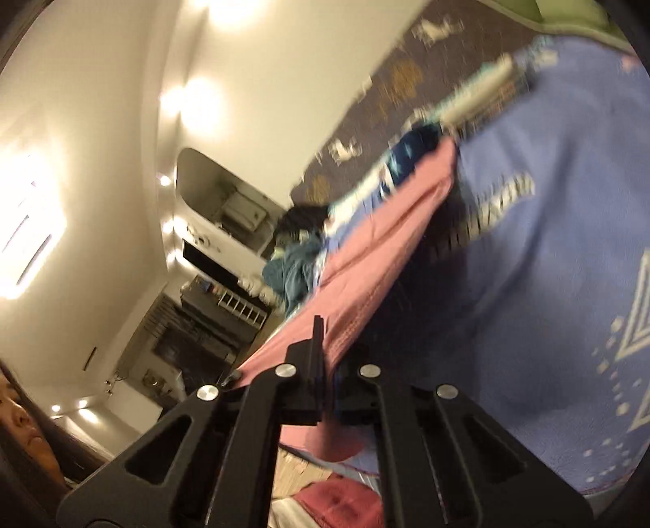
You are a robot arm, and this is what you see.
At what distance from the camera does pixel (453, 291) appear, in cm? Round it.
23 cm.
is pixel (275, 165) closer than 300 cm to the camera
Yes.
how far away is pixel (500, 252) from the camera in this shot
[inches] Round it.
8 in.
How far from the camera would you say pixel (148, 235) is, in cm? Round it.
349 cm.
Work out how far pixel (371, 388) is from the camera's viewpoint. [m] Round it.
0.08 m.
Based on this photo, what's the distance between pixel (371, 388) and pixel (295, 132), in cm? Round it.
196 cm.
